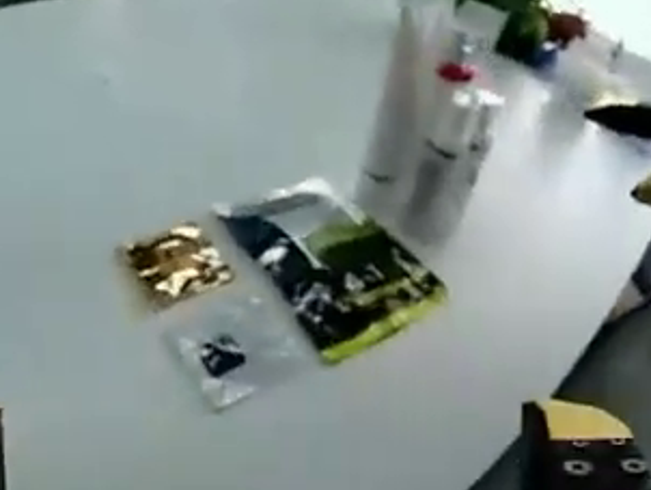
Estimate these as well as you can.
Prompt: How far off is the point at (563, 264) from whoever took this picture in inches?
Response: roughly 16.0 inches

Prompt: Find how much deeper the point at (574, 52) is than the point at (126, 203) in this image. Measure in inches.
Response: roughly 16.1 inches

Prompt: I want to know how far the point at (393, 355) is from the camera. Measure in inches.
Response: roughly 11.2 inches

